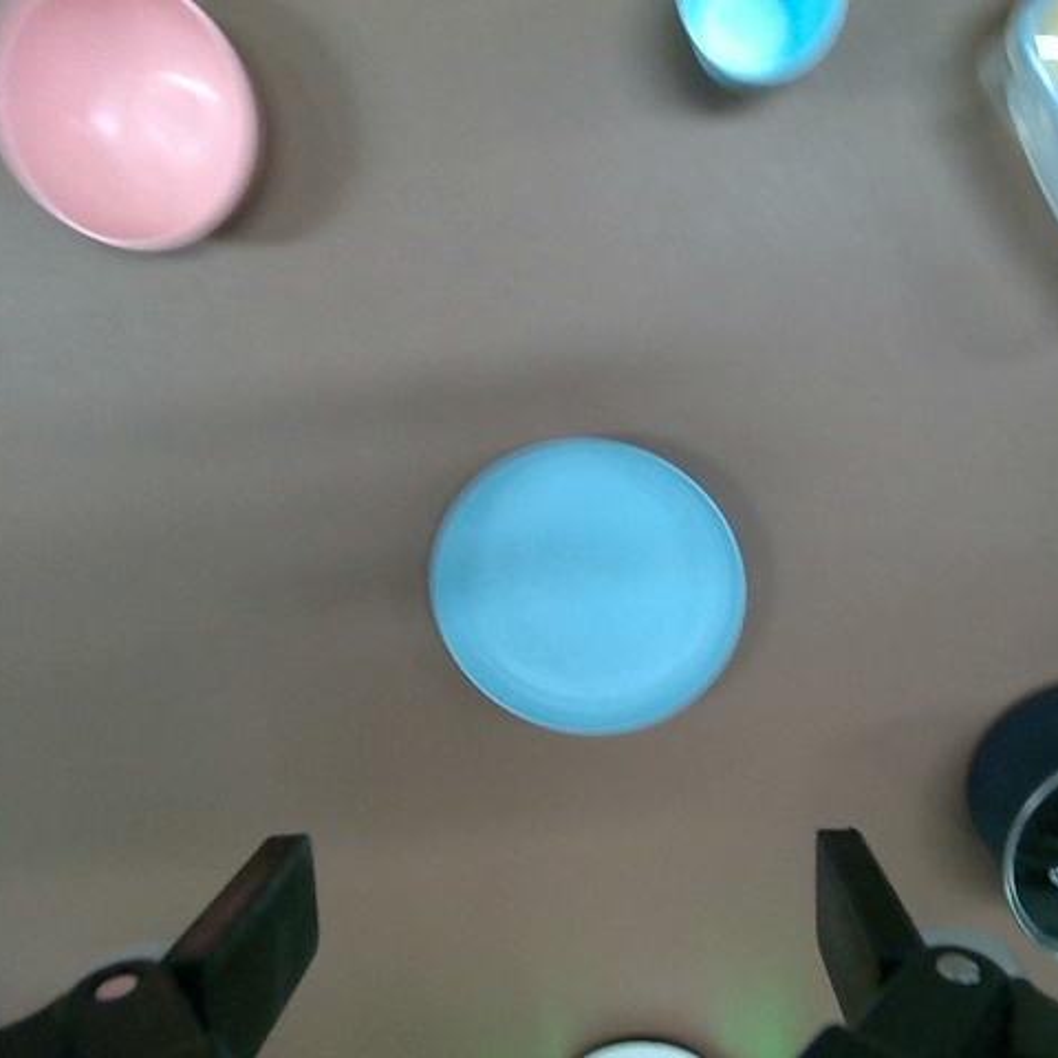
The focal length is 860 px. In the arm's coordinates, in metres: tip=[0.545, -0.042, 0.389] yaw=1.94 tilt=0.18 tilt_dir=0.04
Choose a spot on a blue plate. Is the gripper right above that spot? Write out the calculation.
Blue plate: at (587, 589)
Spot straight below the gripper: (637, 449)
Gap right in the picture ≈ -0.034 m
Gap up in the picture ≈ -0.096 m
Picture right, in the arm's axes = (cos(yaw), sin(yaw)) = (cos(1.94), sin(1.94)) = (-0.361, 0.933)
Picture up, in the arm's axes = (-sin(yaw), cos(yaw)) = (-0.933, -0.361)
Move = gap right × picture right + gap up × picture up = -0.034 × (-0.361, 0.933) + (-0.096) × (-0.933, -0.361) = (0.102, 0.003) m
New position = tip + move = (0.545, -0.042) + (0.102, 0.003) = (0.647, -0.039) m
Length of the move = √(0.102² + 0.003²) = 0.102 m
Lined up (within 0.02 m)? 0.102 ≥ 0.02, so no
